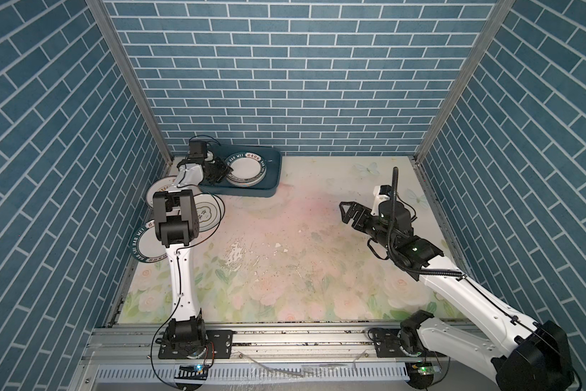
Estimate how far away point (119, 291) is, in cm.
89.9
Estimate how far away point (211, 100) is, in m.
1.058
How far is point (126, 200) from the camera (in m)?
0.945
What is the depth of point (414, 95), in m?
1.040
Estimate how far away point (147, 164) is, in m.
1.114
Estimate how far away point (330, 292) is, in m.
0.852
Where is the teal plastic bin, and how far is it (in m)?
(271, 154), 1.203 m
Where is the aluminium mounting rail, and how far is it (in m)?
(267, 355), 0.743 m
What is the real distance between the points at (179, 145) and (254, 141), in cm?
35.9
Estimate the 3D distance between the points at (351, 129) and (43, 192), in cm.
104.8
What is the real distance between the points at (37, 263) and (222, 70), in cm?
77.1
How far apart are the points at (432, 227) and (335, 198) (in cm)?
38.3
